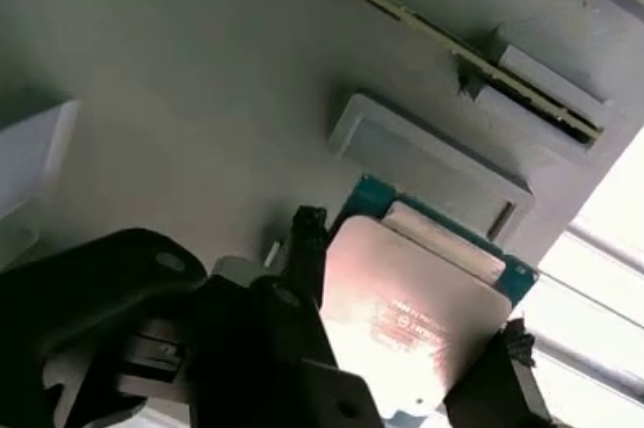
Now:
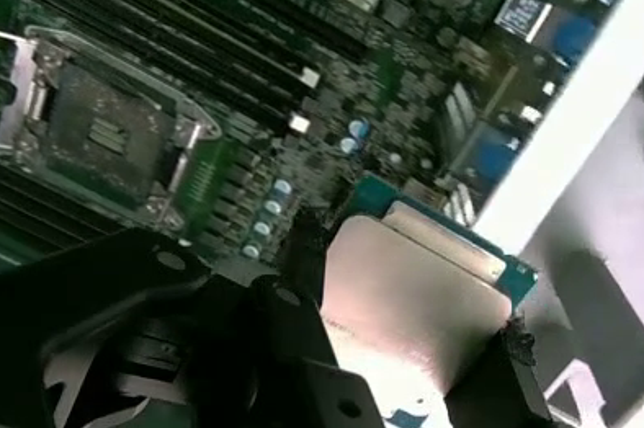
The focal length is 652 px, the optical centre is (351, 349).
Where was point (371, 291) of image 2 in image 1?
moved
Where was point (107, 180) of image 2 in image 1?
out of view
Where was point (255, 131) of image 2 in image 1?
out of view
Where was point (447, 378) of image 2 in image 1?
moved
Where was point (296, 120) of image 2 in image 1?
out of view
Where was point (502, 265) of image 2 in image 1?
moved
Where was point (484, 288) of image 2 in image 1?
moved
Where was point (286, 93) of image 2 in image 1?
out of view
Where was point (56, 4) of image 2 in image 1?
out of view
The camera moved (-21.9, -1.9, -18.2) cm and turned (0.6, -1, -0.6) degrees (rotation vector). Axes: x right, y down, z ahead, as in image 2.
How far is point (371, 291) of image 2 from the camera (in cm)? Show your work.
In image 1: it moved, so can't triangulate
Depth by eye ≈ 14.2 cm
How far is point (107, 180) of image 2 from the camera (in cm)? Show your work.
In image 1: out of view, so can't triangulate
Depth by eye ≈ 34.5 cm
